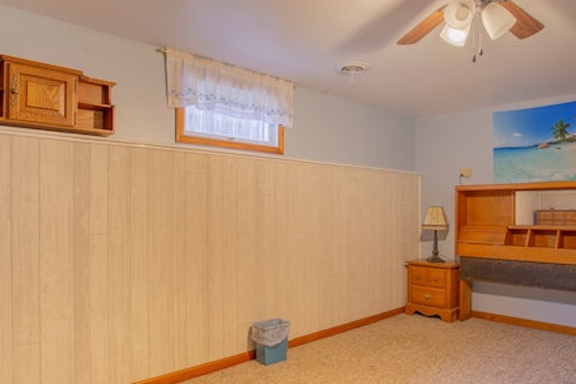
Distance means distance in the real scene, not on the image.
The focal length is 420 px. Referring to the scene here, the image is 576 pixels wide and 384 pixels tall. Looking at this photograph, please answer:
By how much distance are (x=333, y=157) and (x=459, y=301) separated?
6.96ft

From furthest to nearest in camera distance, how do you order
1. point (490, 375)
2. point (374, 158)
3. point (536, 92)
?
1. point (374, 158)
2. point (536, 92)
3. point (490, 375)

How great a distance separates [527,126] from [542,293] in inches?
69.2

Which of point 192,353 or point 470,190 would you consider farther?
point 470,190

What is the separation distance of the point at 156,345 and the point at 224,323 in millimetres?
536

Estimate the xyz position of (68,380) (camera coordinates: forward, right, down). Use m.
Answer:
(2.56, -1.29, 1.13)

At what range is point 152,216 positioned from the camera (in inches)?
116

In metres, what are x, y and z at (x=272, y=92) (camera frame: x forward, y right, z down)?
(3.81, -0.13, -0.87)

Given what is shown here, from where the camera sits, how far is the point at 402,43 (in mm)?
2486

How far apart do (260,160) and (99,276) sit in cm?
149

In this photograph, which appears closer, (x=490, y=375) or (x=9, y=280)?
(x=9, y=280)

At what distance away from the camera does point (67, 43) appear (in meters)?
2.83

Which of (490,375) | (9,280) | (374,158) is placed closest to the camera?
(9,280)

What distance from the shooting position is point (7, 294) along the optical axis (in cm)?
242

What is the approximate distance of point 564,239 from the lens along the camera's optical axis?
3888mm

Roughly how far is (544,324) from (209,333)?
3353 millimetres

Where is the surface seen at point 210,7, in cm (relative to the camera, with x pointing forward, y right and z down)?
(256, -43, -106)

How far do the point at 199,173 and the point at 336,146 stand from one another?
5.61 feet

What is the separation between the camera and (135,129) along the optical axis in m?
3.07

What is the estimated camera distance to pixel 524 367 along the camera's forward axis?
301 cm

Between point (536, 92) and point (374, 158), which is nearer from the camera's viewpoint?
point (536, 92)

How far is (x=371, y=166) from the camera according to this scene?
470 centimetres

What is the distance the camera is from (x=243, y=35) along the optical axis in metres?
2.94
